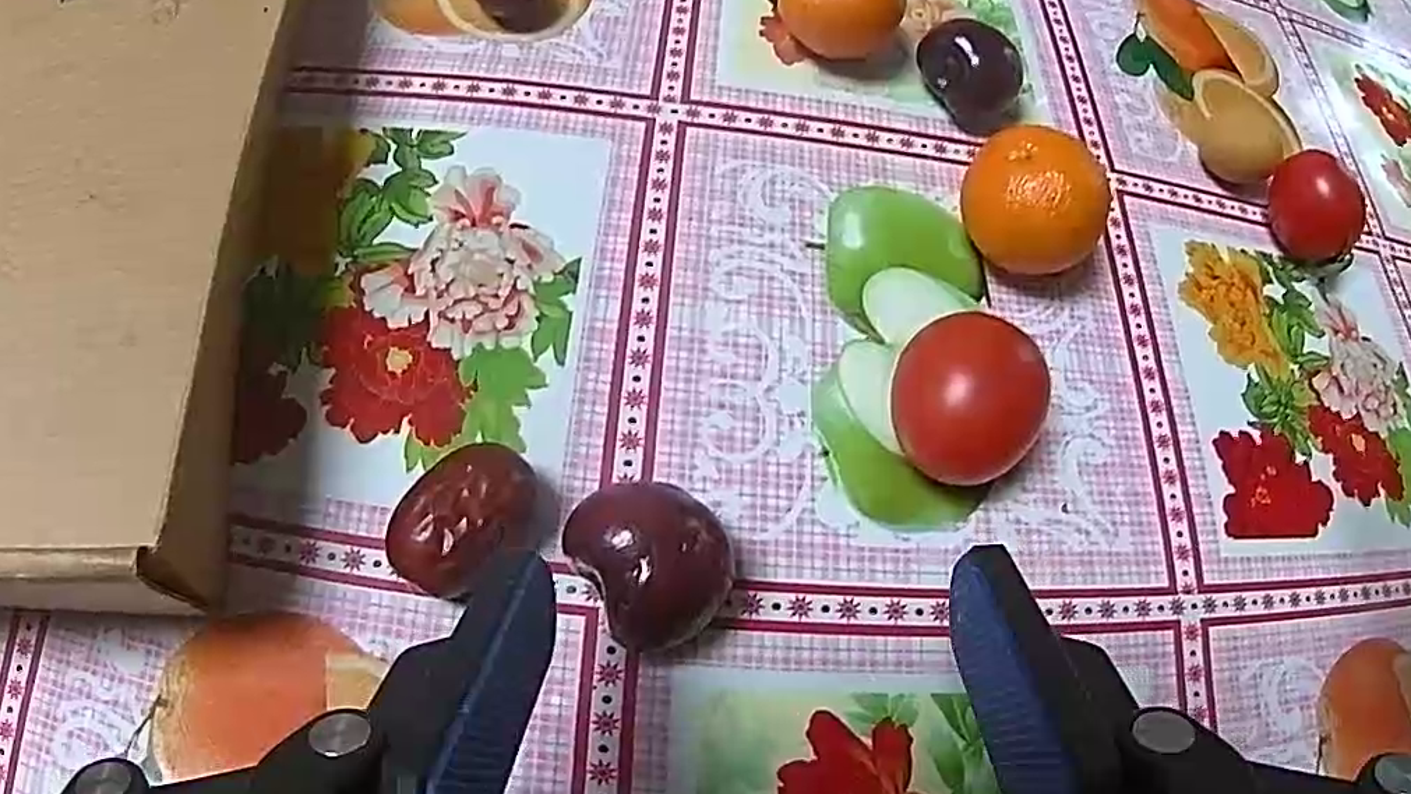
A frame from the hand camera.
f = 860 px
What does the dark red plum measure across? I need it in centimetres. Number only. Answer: 2.4
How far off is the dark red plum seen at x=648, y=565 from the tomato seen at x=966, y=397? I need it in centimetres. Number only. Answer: 6.6
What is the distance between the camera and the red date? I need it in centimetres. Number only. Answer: 14.1
